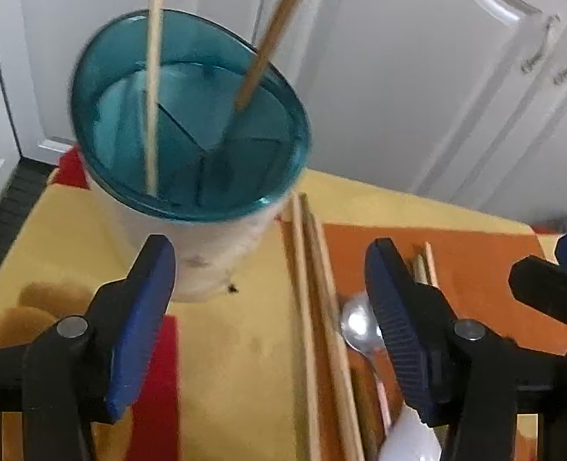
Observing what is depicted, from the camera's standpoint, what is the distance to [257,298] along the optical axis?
286 mm

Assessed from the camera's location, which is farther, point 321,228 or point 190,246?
point 321,228

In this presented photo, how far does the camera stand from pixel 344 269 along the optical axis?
0.31m

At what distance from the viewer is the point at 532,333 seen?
1.033 ft

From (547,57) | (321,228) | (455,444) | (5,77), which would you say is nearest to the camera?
(455,444)

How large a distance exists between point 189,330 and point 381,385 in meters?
0.13

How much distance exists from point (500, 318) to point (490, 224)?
99mm

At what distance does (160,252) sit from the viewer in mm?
109

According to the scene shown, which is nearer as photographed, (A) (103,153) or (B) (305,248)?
(A) (103,153)

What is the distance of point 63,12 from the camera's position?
1.677 ft

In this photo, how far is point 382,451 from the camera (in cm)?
23.5

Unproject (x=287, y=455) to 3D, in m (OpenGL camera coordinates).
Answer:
(0.004, -0.137, -0.231)

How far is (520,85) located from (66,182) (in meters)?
0.64

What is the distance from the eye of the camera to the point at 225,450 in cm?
22.5

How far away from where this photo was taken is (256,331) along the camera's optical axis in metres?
0.27

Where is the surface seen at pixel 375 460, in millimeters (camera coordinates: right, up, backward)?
(57, -146, -234)

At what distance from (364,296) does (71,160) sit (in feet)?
0.81

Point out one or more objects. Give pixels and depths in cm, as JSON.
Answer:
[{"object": "pale chopstick", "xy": [157, 19], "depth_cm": 19.9}, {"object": "white ladle spoon", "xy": [404, 455], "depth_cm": 23.3}, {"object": "brown chopstick", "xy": [285, 13], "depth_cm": 20.1}, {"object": "teal divided insert", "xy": [198, 213], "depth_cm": 17.6}, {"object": "metal spoon", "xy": [359, 327], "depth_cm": 27.1}]
